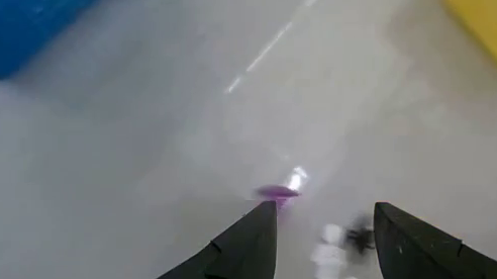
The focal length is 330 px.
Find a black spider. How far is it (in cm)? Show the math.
Location: (360, 235)
Edges: (354, 224), (365, 254)
Apparent size = √((365 - 354)² + (254 - 224)²) = 32 px
Physical size ≈ 2.1 cm
Depth = focal length · physical size / apparent size = 330 · 2.1 / 32 = 21.7 cm
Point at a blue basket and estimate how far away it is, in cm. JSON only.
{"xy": [25, 4], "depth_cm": 13.4}
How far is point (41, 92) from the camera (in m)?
0.17
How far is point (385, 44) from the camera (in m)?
0.23
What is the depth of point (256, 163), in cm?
19.9
